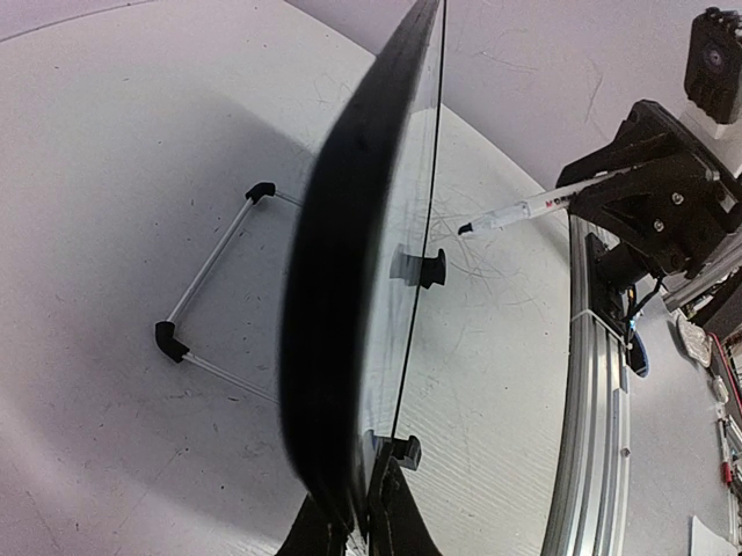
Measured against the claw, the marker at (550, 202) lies right.
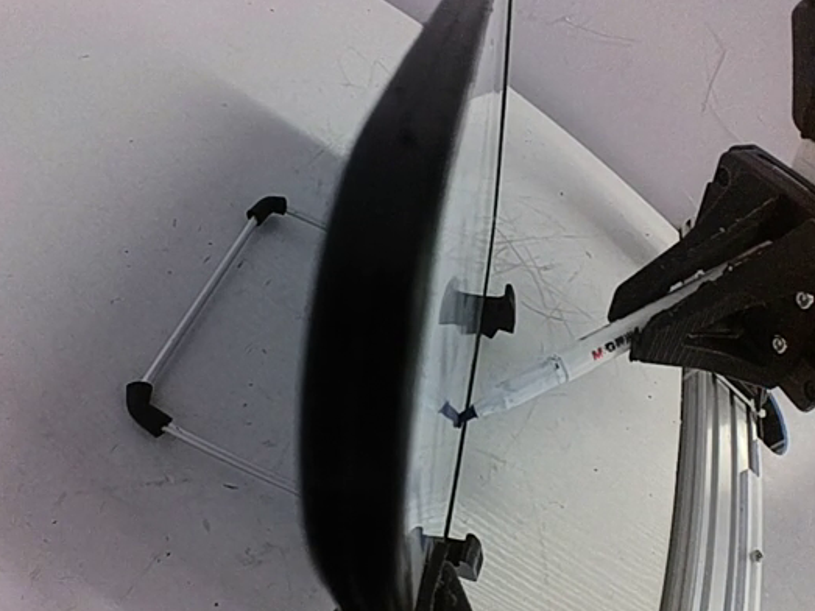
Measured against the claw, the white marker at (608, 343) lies right.
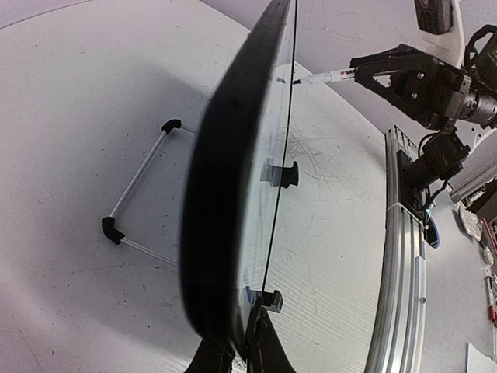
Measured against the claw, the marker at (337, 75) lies right.
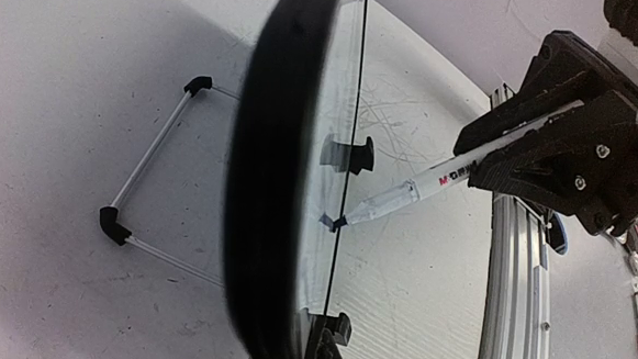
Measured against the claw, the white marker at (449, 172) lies right.
